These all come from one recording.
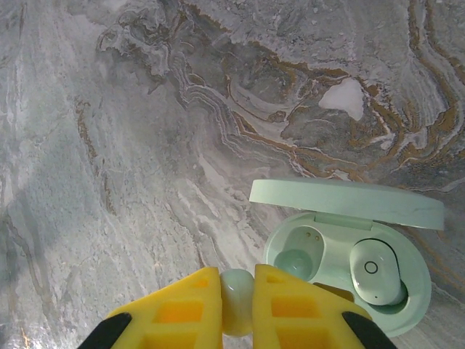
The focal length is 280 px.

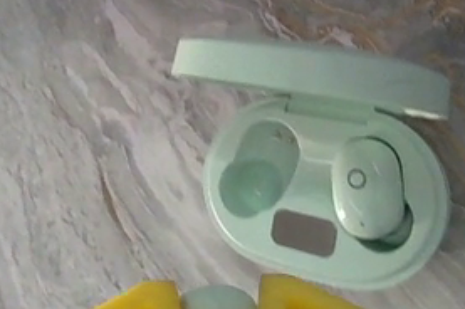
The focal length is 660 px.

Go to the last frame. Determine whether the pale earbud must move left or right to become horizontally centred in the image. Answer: left
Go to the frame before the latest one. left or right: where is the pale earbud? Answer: right
